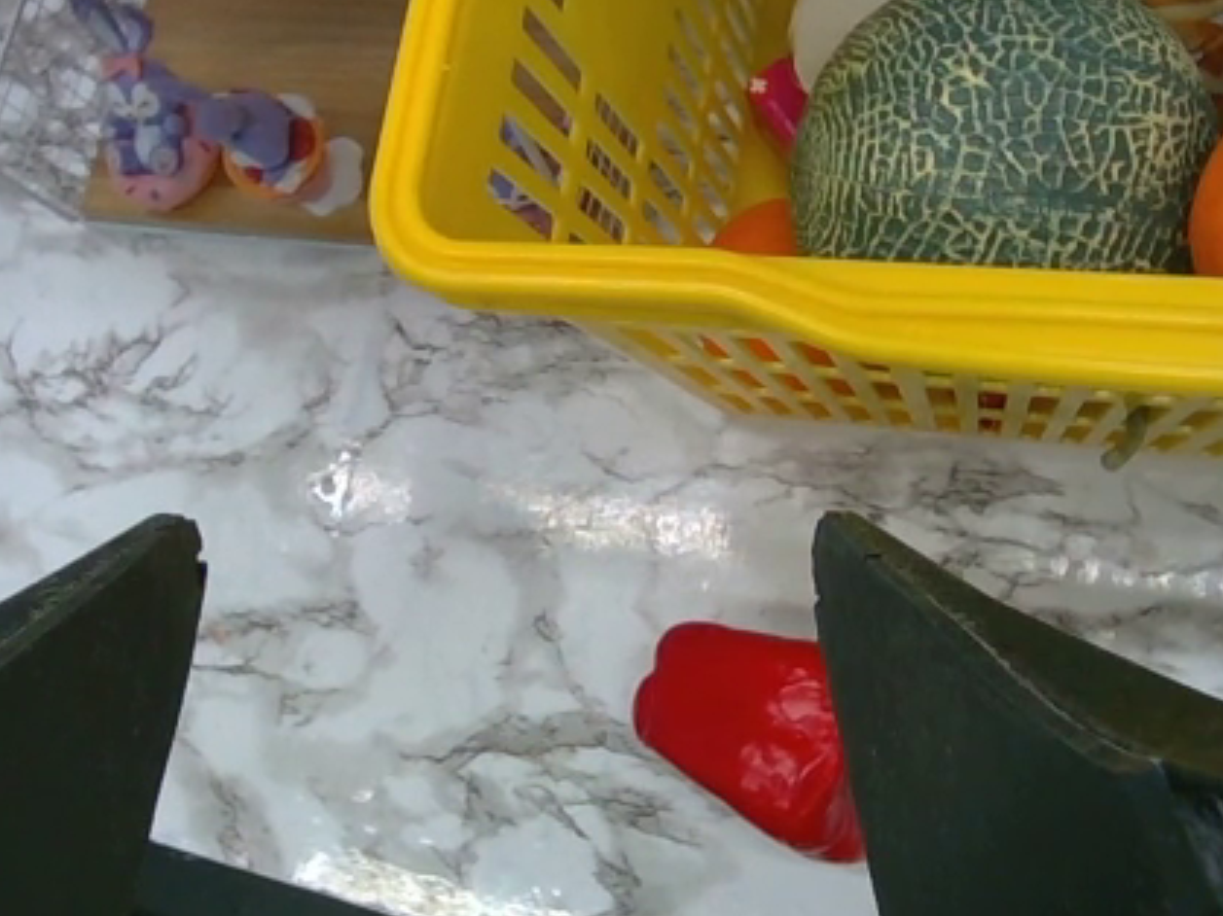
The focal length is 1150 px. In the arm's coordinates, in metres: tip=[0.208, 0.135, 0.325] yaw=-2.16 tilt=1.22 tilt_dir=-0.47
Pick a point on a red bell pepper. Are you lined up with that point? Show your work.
Red bell pepper: pixel (731, 704)
Going straight down, the gripper lands at: (773, 682)
Offset right in the picture ≈ -0.016 m
Offset up in the picture ≈ -0.006 m
Picture right, in the arm's axes = (cos(yaw), sin(yaw)) = (cos(-2.16), sin(-2.16)) = (-0.556, -0.831)
Picture up, in the arm's axes = (-sin(yaw), cos(yaw)) = (0.831, -0.556)
Move = offset right × picture right + offset up × picture up = -0.016 × (-0.556, -0.831) + (-0.006) × (0.831, -0.556) = (0.004, 0.017) m
Target = tip + move = (0.208, 0.135) + (0.004, 0.017) = (0.212, 0.152) m
Distance to move = √(0.004² + 0.017²) = 0.017 m
Lined up (within 0.02 m)? 0.017 < 0.02, so yes
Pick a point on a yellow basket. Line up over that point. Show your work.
Yellow basket: pixel (602, 4)
Going straight down, the gripper lands at: (773, 682)
Offset right in the picture ≈ -0.021 m
Offset up in the picture ≈ 0.188 m
Picture right, in the arm's axes = (cos(yaw), sin(yaw)) = (cos(-2.16), sin(-2.16)) = (-0.556, -0.831)
Picture up, in the arm's axes = (-sin(yaw), cos(yaw)) = (0.831, -0.556)
Move = offset right × picture right + offset up × picture up = -0.021 × (-0.556, -0.831) + 0.188 × (0.831, -0.556) = (0.168, -0.087) m
Target = tip + move = (0.208, 0.135) + (0.168, -0.087) = (0.376, 0.048) m
Distance to move = √(0.168² + (-0.087)²) = 0.189 m
Lined up already (within 0.02 m)? 0.189 ≥ 0.02, so no
